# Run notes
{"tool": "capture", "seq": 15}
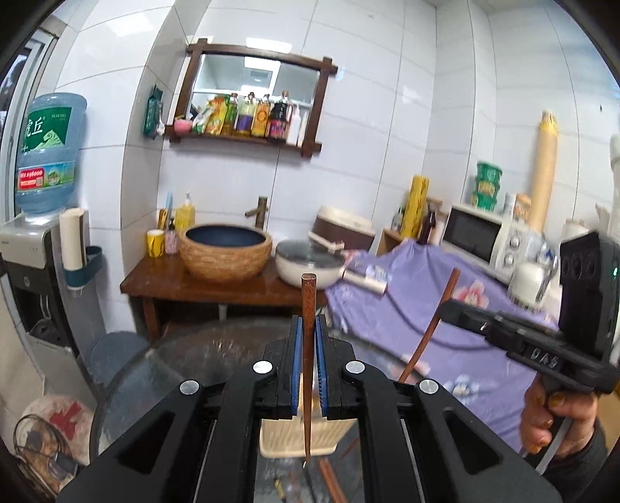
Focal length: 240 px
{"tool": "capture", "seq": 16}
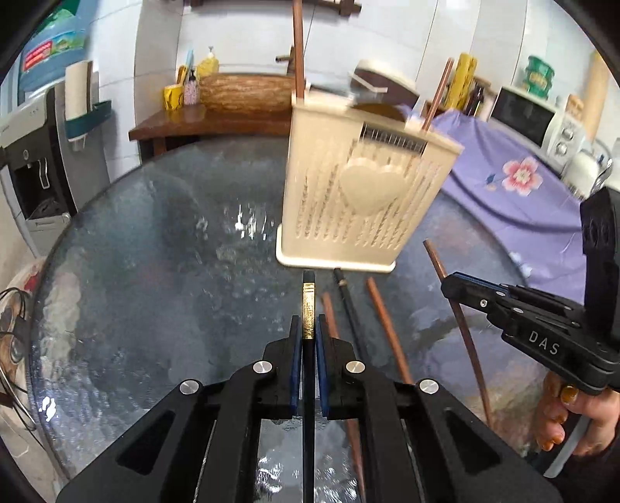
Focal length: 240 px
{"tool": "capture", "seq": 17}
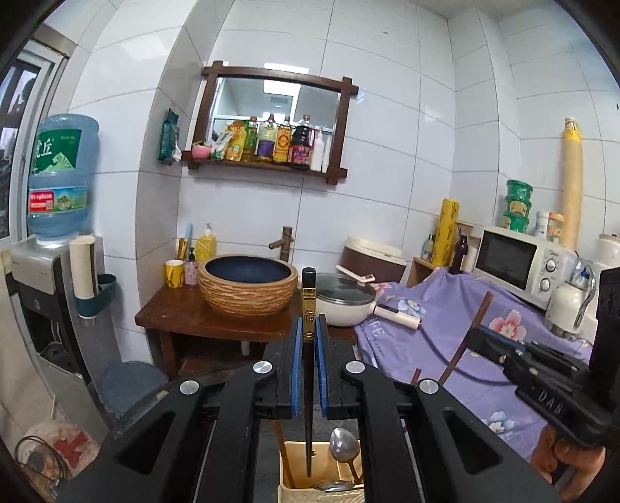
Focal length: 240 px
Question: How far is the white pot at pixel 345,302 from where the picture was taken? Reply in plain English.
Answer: 76.6 cm or so.

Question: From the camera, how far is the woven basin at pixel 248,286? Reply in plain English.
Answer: Roughly 71.3 cm.

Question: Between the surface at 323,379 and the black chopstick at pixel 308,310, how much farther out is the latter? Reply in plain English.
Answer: 4.0 cm farther.

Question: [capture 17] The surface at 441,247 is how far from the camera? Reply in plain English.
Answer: 110.0 cm or so.

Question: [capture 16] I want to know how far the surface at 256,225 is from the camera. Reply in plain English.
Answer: It's roughly 27.4 cm from the lens.

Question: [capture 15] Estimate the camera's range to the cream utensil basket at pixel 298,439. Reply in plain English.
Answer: About 27.7 cm.

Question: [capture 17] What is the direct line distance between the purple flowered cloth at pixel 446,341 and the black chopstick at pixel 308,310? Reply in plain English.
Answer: Roughly 84.3 cm in a straight line.

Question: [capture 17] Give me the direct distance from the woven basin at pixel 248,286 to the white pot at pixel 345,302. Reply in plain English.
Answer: Close to 31.5 cm.

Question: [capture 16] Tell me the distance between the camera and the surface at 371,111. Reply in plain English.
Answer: Looks like 13.0 cm.

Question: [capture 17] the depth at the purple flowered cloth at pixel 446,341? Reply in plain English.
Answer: I'd estimate 73.4 cm.

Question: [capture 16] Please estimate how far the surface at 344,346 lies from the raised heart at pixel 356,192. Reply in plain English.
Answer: It's about 12.7 cm.

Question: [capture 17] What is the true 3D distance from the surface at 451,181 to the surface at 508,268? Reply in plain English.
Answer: Around 70.4 cm, point to point.

